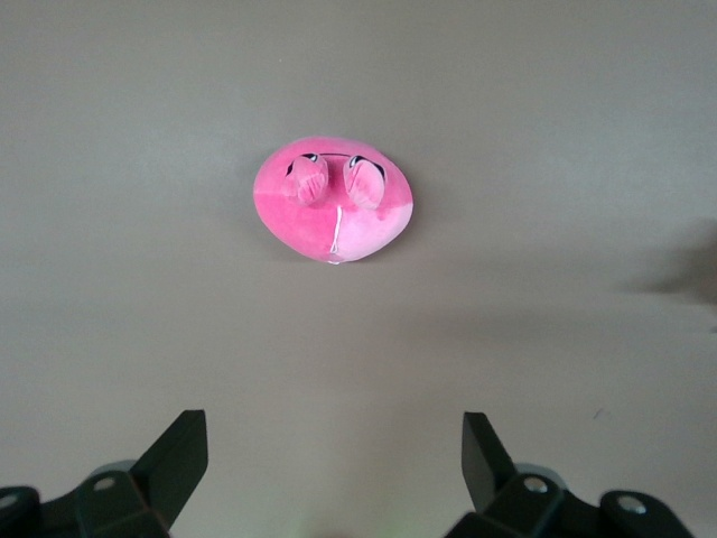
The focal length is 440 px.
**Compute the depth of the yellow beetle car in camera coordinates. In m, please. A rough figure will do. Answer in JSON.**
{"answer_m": null}

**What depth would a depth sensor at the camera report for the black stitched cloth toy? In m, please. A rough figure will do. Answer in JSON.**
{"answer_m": null}

**Depth reading at the point at <387, 44>? In m, please. A rough figure will do. Answer in JSON.**
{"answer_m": 0.56}

